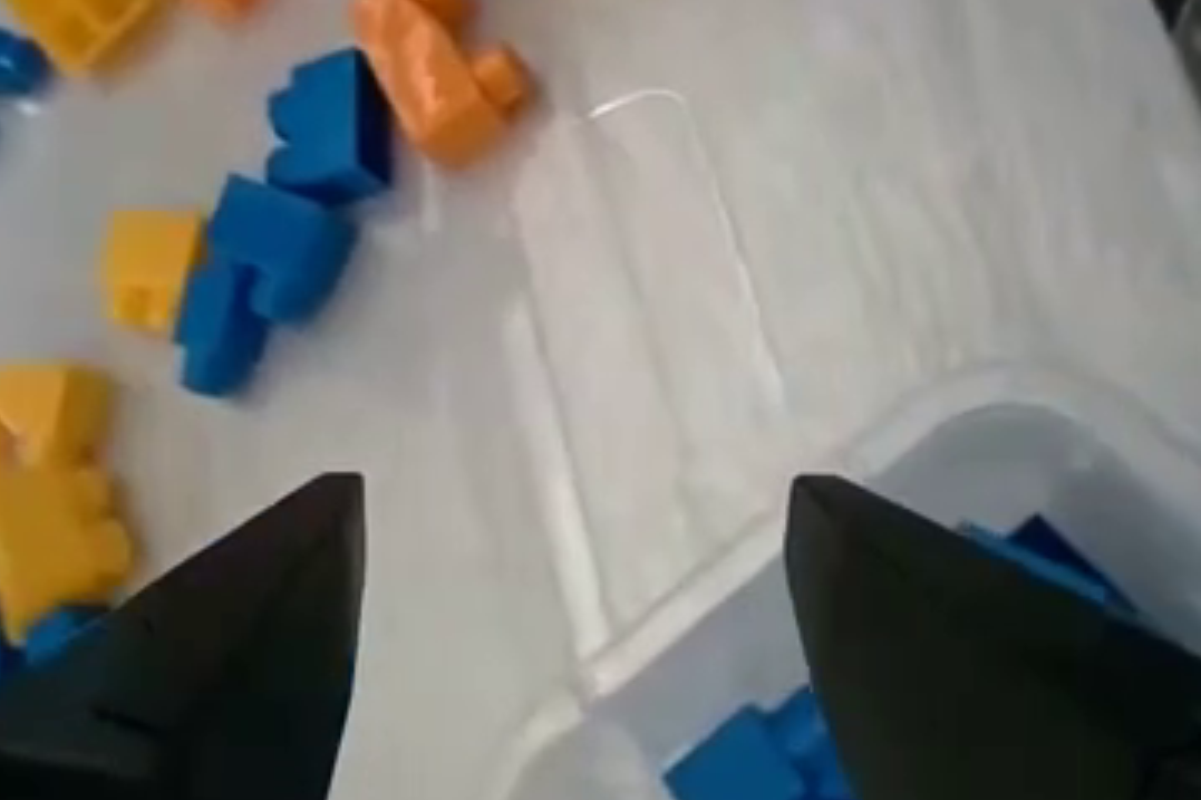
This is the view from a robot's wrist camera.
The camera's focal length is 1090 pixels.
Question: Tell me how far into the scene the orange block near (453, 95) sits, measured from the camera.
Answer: 47 centimetres

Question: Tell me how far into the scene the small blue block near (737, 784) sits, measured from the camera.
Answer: 32 centimetres

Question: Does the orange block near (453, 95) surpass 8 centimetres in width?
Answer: no

